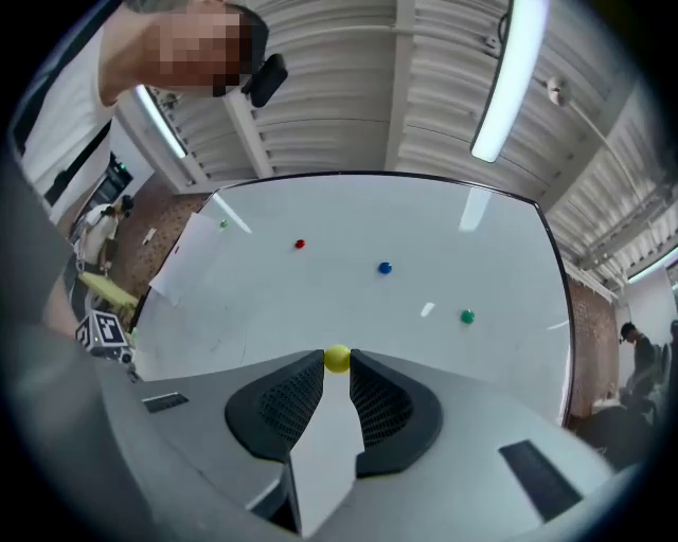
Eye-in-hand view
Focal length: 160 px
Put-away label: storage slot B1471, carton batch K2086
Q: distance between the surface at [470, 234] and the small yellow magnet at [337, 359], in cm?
31
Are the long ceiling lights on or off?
On
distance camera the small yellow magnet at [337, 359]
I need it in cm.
10
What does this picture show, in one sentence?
A gripper is holding a small yellow round piece in front of a whiteboard dotted with small colored pieces, with people around the room.
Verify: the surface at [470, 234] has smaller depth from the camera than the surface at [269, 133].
yes
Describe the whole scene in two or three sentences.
A gripper holds a small yellow ball-like piece in front of a large whiteboard with a few small red, blue and green round pieces on it and a white sheet at its left side. A person wearing a cap and a white top is close by at the upper left, and other people are in the background. The room has a white ridged ceiling with long lights and some brown brick-like wall.
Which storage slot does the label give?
B1471
